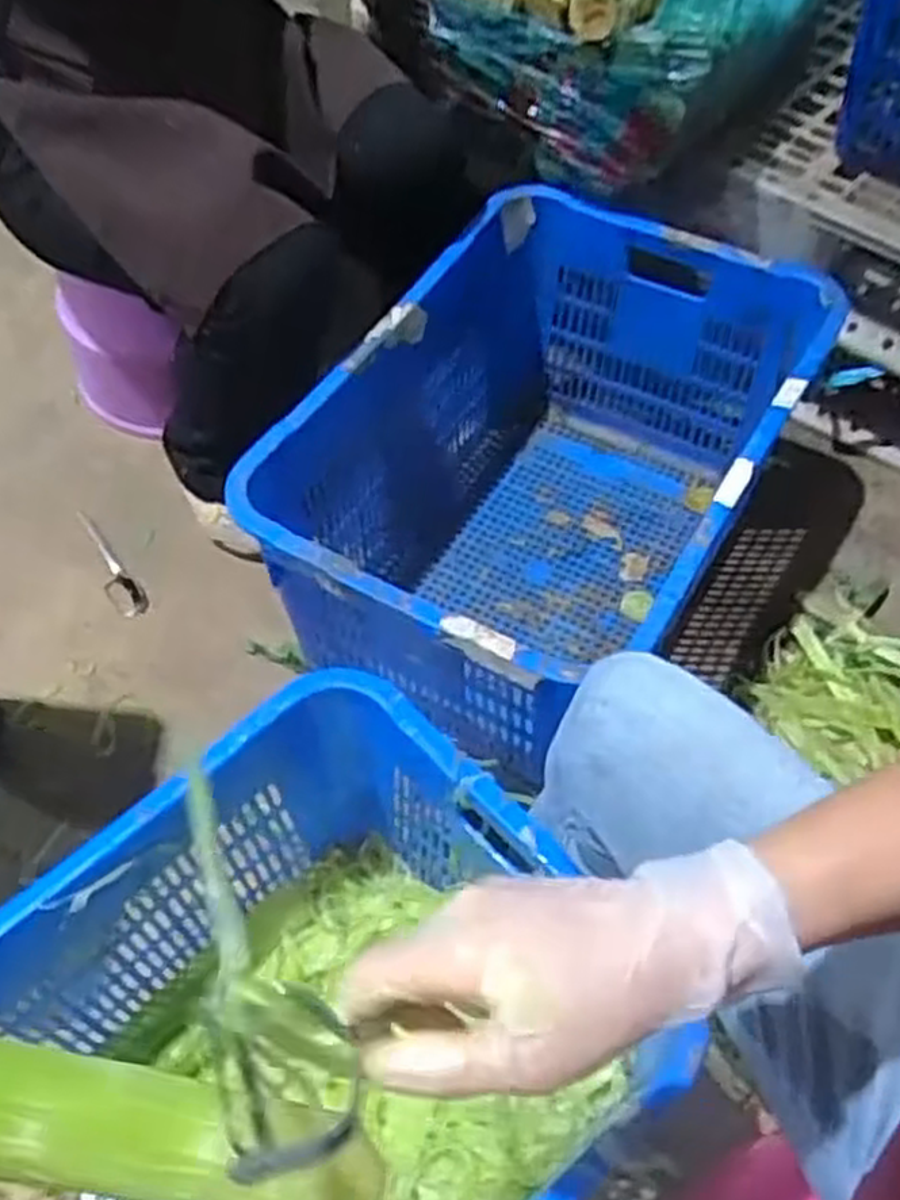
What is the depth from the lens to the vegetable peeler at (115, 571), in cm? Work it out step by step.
Opposite edges: (78, 516), (148, 610)
Real span parallel to the image plane: about 14.5 cm
Span in the image = sqrt((148 - 78)^2 + (610 - 516)^2) = 117 px
Focal length: about 1010 px
Distance = focal length * real span / span in the image = 1010 * 14.5 / 117 = 125.2 cm
